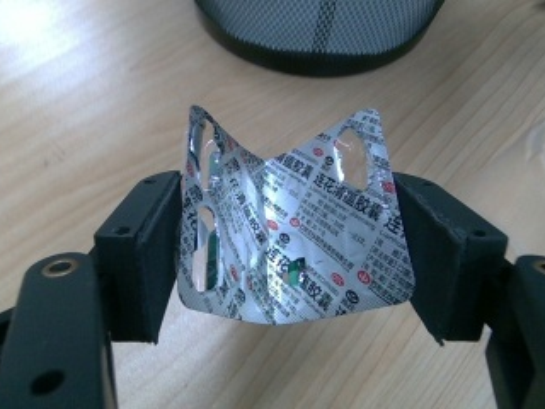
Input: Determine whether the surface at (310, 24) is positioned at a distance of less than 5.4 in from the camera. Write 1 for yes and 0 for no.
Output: 0
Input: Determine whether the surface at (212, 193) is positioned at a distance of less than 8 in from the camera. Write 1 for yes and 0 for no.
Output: 1
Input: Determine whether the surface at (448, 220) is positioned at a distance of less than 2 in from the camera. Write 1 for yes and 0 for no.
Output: 0
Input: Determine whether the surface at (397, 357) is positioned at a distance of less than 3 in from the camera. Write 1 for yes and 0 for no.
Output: 0
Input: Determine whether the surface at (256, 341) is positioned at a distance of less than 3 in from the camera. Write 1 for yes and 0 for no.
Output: 0
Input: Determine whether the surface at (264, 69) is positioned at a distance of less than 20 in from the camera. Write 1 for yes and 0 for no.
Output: 1
